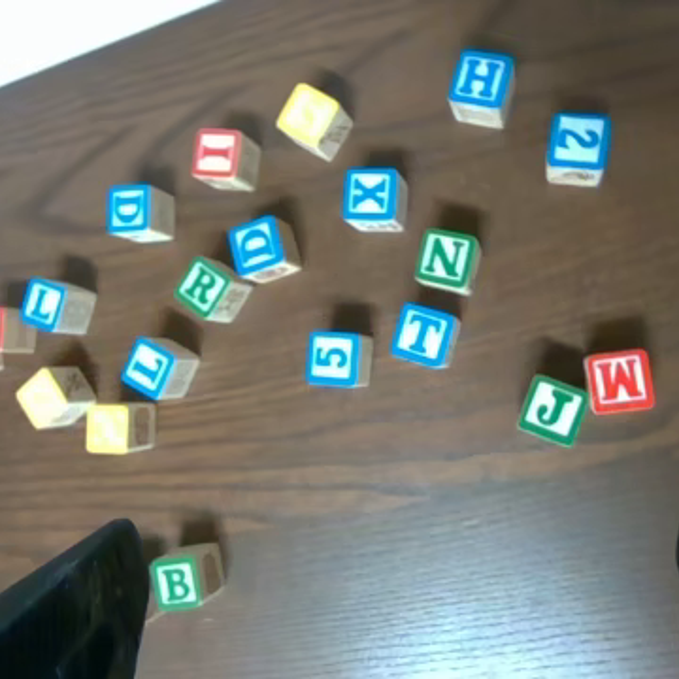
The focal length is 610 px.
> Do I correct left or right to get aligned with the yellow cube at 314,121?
left
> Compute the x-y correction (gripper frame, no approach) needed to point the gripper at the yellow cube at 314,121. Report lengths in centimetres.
left by 4.9 and up by 3.7
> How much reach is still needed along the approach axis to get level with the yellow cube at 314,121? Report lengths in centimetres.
30.9
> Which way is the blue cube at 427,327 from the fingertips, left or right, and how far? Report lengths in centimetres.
right by 1.7
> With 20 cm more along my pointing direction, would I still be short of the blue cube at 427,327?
yes
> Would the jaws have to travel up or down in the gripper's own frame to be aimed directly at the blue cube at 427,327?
down
